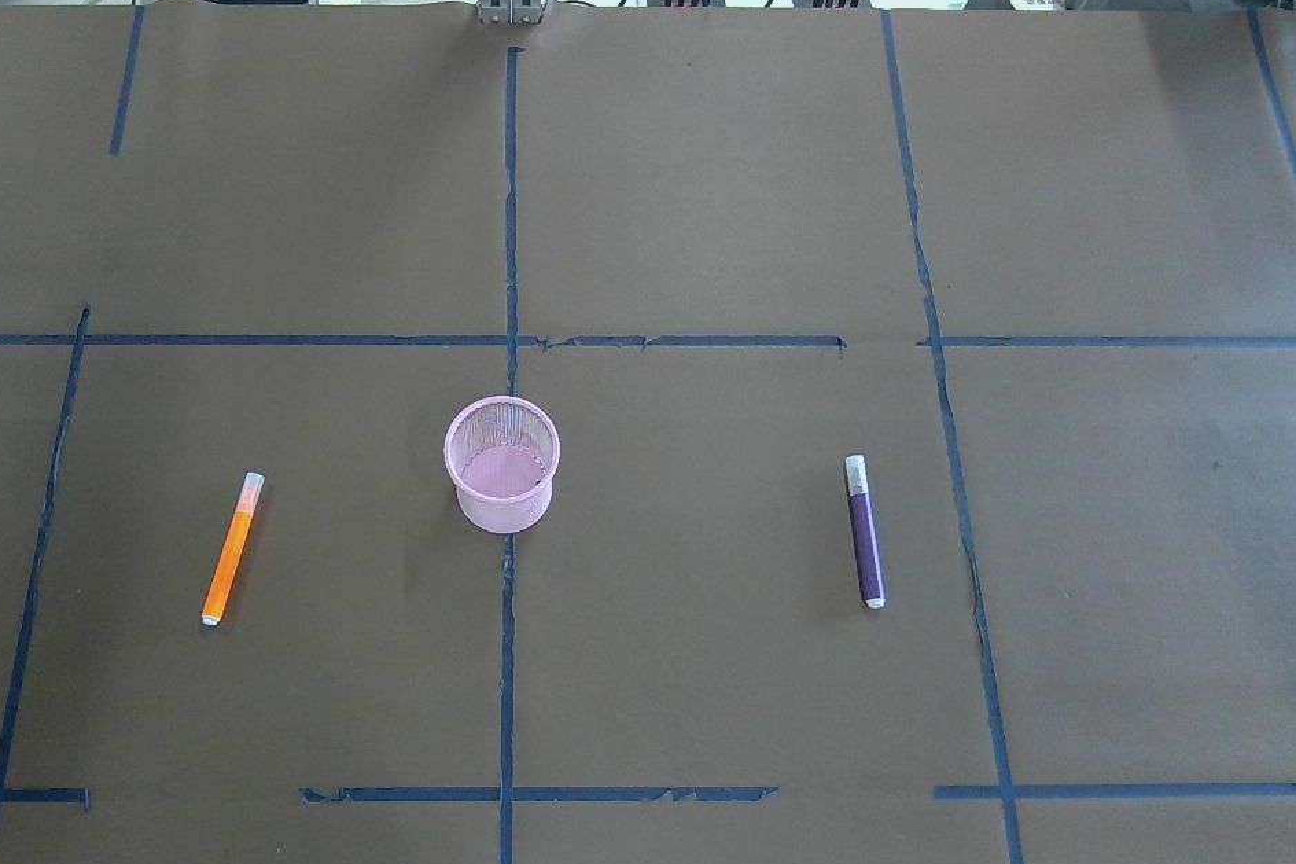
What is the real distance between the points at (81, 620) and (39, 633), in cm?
3.5
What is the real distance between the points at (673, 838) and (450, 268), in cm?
54.5
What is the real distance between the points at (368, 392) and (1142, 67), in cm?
88.6
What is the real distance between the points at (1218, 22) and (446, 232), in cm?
86.9
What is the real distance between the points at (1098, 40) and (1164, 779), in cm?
75.8
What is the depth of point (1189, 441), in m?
0.865
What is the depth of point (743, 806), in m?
0.757
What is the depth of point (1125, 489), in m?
0.851
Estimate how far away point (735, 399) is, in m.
0.882
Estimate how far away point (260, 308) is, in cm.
90.5
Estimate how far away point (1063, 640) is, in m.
0.802
